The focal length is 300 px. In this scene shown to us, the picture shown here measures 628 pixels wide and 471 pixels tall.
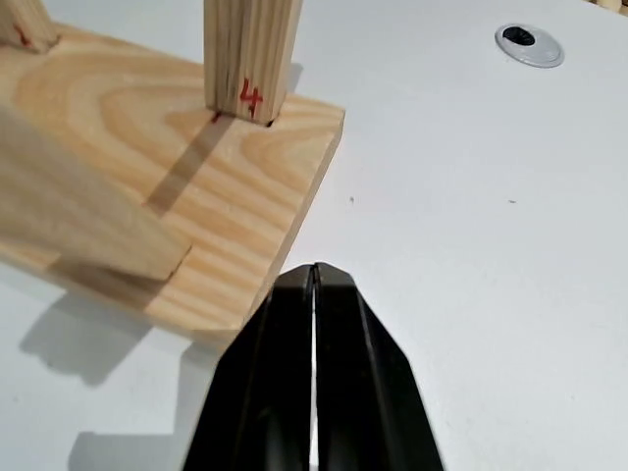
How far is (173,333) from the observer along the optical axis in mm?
128

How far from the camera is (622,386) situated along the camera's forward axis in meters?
0.137

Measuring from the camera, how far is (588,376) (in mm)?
138

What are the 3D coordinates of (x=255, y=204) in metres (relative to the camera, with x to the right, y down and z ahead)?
(-0.028, -0.023, 0.143)

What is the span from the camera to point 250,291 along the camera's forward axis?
12.4cm

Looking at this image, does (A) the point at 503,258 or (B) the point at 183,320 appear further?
(A) the point at 503,258

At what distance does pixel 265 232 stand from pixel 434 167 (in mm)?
116

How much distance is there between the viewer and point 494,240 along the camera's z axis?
6.49 inches

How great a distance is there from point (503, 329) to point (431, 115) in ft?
0.468

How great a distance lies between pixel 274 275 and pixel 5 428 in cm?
11.8

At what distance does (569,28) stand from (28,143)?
0.395 metres

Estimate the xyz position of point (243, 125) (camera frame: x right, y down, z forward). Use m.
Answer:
(-0.038, -0.071, 0.164)

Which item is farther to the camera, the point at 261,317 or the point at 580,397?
the point at 580,397

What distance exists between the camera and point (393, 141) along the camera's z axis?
0.190m

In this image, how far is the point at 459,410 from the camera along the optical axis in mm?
127

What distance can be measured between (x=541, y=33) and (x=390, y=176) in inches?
8.58

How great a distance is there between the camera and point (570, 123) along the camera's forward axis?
20.8 centimetres

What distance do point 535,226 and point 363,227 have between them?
100 millimetres

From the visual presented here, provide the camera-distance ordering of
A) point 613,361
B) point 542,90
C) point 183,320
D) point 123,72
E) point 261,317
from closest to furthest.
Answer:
point 261,317 < point 183,320 < point 613,361 < point 123,72 < point 542,90

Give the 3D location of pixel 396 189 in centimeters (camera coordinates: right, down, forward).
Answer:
(4.9, -3.7, 17.4)

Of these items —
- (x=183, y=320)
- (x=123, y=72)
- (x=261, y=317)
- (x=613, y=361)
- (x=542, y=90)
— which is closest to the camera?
(x=261, y=317)

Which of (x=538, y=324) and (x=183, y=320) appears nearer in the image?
(x=183, y=320)

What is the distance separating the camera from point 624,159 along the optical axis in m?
0.198
